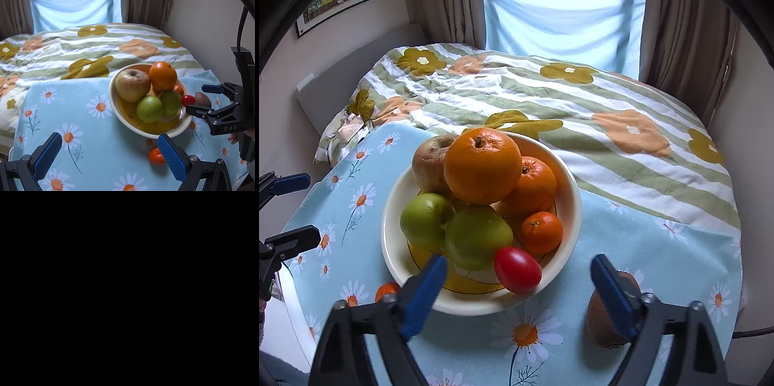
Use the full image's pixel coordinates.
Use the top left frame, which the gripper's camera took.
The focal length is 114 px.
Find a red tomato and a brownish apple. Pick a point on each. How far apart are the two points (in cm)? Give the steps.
Red tomato: at (188, 100), depth ≈ 20.6 cm
Brownish apple: at (132, 85), depth ≈ 20.1 cm
Difference across the image ≈ 13.2 cm
Depth difference = 20.6 - 20.1 = 0.5 cm
Distance = √(difference across the image² + depth difference²) = √(13.2² + 0.5²) = 13.2 cm
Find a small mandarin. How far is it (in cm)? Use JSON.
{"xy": [156, 156], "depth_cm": 16.6}
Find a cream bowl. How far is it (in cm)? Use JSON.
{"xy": [113, 102], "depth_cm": 21.6}
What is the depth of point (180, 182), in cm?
15.2
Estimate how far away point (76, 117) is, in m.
0.234
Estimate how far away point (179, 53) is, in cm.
68.9
